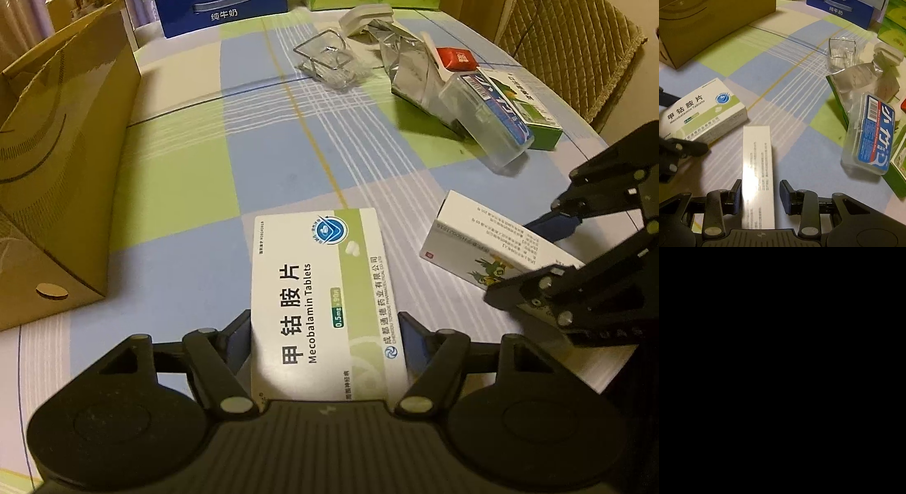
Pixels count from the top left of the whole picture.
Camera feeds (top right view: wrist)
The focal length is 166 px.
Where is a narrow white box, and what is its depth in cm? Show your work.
Pixel: (757, 167)
Opposite edges: (742, 177), (773, 177)
Span in the image = 773 - 742 = 31 px
Actual span ~ 2.3 cm
Depth = focal length * actual span / span in the image = 166 * 2.3 / 31 = 12.3 cm
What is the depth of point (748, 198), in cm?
11.6
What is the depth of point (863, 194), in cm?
15.2
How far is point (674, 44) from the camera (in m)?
0.223
